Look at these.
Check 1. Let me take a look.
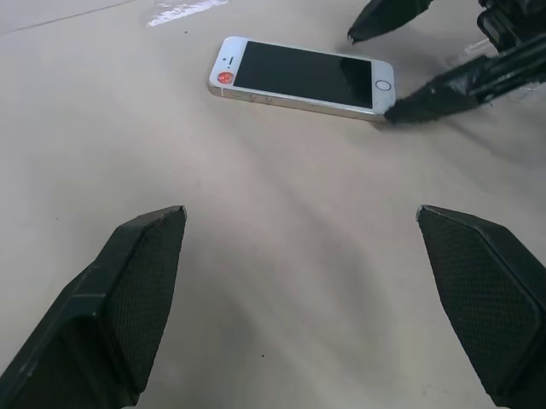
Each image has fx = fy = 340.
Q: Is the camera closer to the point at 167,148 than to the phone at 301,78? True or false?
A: true
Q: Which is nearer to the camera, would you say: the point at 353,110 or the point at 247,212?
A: the point at 247,212
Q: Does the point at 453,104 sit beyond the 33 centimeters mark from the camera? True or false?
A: false
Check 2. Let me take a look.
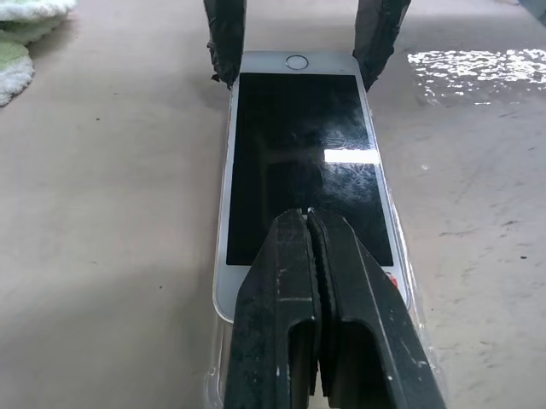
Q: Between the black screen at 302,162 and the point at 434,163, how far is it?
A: 5.7 centimeters
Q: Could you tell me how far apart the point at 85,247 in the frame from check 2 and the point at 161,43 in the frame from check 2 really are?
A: 12.7 centimeters
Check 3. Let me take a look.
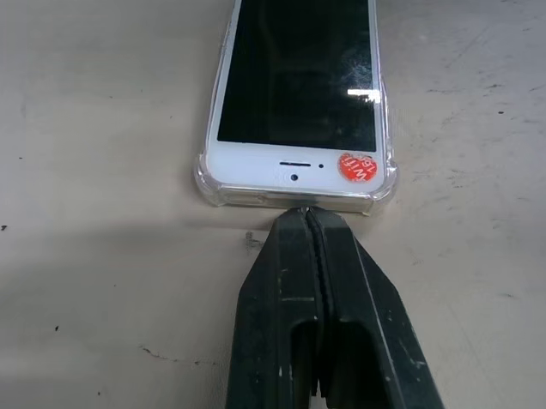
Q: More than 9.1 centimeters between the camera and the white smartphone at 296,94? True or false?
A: true
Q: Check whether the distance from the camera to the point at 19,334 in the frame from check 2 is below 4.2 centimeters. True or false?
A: false
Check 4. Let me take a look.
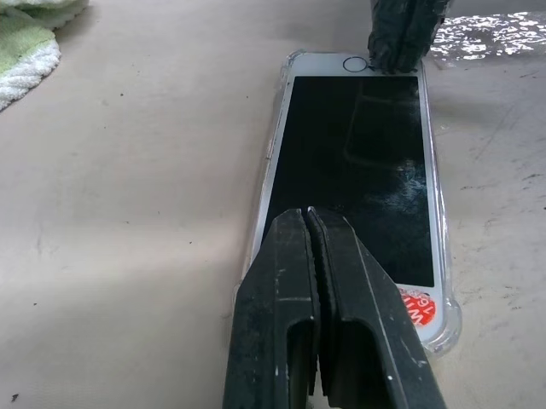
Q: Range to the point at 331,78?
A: 14.7 centimeters
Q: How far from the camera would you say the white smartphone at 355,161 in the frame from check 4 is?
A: 12.3 centimeters
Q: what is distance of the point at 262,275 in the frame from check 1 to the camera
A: 15.0 centimeters
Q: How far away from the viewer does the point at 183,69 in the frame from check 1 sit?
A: 22.1 centimeters
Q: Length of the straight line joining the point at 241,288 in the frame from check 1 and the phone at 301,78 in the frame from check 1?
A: 14.2 centimeters
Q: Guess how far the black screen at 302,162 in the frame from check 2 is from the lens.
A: 12.1 centimeters
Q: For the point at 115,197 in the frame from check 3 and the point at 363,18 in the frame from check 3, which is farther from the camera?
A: the point at 363,18 in the frame from check 3
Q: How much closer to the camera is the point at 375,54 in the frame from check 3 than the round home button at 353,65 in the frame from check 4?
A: 2.4 centimeters
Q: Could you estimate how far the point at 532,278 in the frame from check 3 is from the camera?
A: 9.4 centimeters
